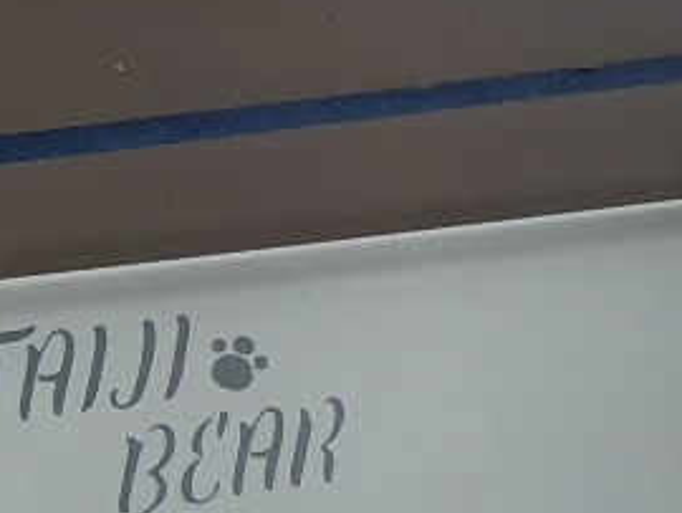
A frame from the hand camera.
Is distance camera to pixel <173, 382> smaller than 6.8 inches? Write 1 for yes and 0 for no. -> 0
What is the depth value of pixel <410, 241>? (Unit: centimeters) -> About 42 centimeters.
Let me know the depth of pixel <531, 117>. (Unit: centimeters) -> Maybe 44 centimeters.
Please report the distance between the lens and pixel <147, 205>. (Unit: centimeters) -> Looks like 41 centimeters.
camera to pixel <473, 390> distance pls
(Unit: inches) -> 17 inches or so.
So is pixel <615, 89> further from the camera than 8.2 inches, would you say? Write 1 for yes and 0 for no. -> 1
